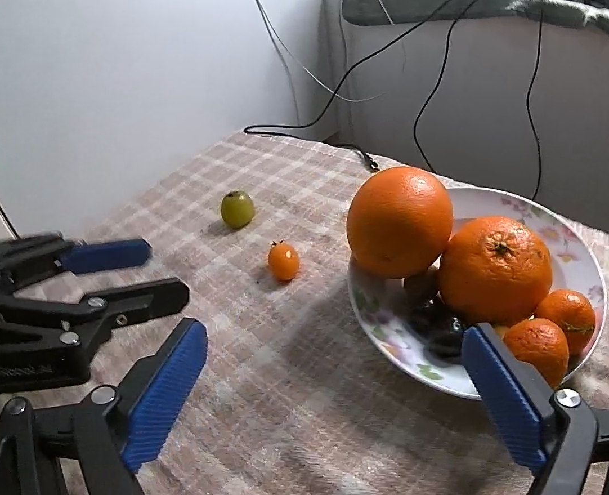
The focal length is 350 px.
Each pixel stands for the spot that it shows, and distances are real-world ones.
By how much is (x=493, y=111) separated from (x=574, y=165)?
0.168 metres

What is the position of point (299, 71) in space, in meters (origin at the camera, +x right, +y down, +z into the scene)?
(-0.013, -0.325, 0.585)

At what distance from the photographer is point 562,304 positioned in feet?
0.469

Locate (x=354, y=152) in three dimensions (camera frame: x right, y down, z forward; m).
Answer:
(0.059, -0.112, 0.396)

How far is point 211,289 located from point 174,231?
0.098m

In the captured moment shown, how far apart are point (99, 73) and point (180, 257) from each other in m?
0.255

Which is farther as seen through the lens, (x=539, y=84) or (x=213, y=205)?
(x=539, y=84)

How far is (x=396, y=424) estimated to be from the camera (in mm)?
173

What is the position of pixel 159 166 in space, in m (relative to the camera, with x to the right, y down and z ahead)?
(-0.205, -0.110, 0.448)

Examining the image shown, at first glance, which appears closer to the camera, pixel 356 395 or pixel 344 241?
pixel 356 395

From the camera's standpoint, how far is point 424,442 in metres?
0.161

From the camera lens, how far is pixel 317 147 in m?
0.419

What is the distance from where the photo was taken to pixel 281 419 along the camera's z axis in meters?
0.184

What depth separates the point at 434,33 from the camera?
0.456 metres

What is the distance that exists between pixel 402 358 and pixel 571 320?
0.307 feet

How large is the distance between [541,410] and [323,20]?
2.283ft

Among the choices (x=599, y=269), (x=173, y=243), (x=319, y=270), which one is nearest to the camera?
(x=599, y=269)

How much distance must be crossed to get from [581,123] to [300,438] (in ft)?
1.839

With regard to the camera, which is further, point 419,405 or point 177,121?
point 177,121

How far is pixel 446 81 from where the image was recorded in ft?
1.642

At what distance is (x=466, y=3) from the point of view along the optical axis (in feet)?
1.262

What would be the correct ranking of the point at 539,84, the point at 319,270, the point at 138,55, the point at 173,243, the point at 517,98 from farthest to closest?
the point at 517,98
the point at 539,84
the point at 138,55
the point at 173,243
the point at 319,270

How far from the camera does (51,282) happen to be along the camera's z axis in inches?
12.01
